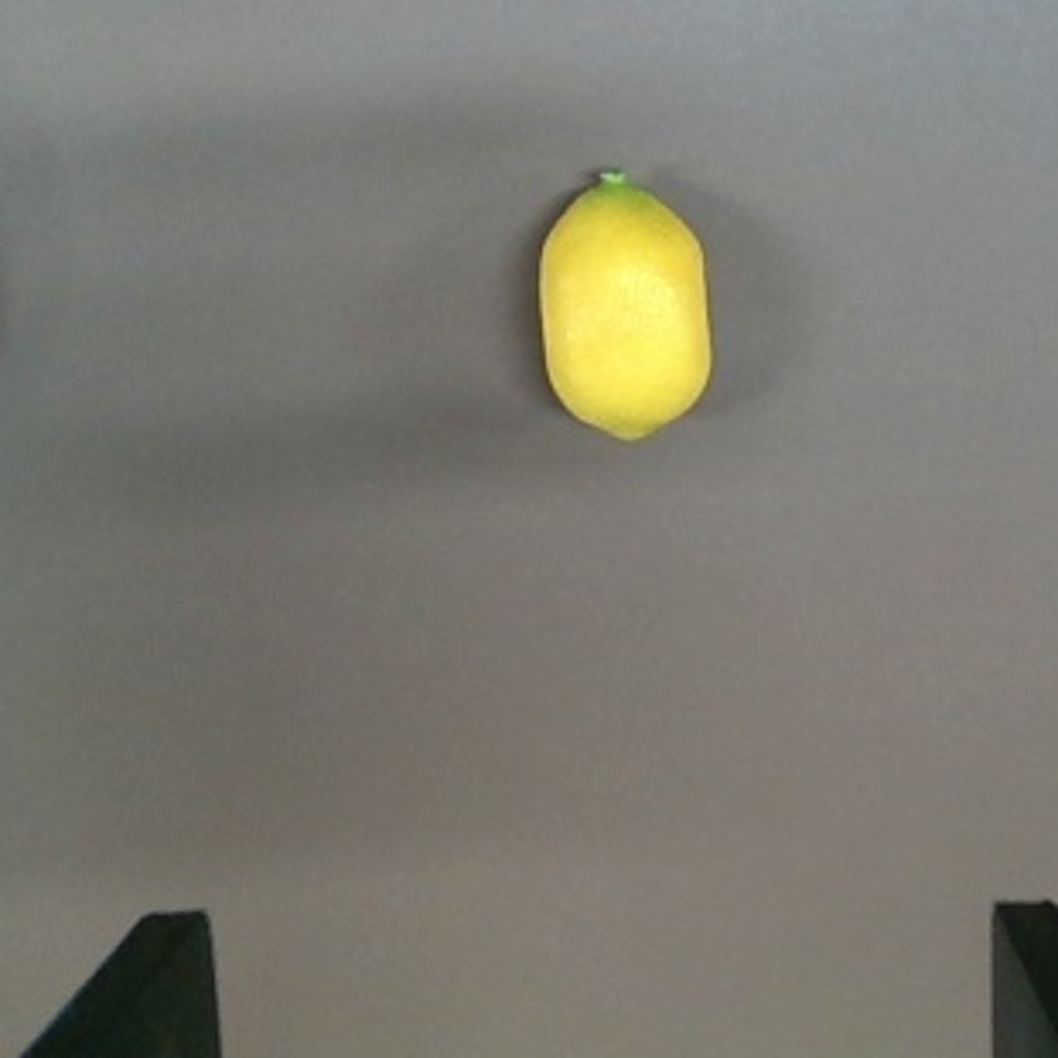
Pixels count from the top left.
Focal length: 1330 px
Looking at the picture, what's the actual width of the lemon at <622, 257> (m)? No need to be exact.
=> 0.06 m
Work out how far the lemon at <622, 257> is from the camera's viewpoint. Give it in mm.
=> 437 mm
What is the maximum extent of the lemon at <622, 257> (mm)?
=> 92 mm
